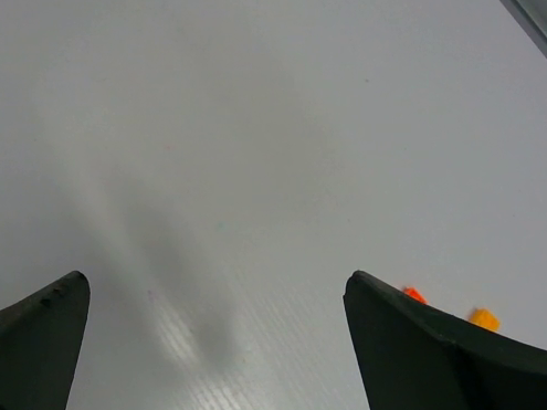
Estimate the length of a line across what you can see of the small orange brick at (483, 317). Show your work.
Real span: about 2.1 cm
Opposite edges: (473, 314), (500, 324)
Span in pixels = sqrt((500 - 473)^2 + (324 - 314)^2) = 29 px
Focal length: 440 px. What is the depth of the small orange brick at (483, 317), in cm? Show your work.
Depth = focal length * real span / span in pixels = 440 * 2.1 / 29 = 31.9 cm
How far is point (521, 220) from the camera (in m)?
0.362
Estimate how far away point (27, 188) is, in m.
0.300
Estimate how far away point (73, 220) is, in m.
0.300
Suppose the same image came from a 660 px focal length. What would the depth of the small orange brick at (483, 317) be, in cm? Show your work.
Depth = focal length * real span / span in pixels = 660 * 2.1 / 29 = 47.8 cm
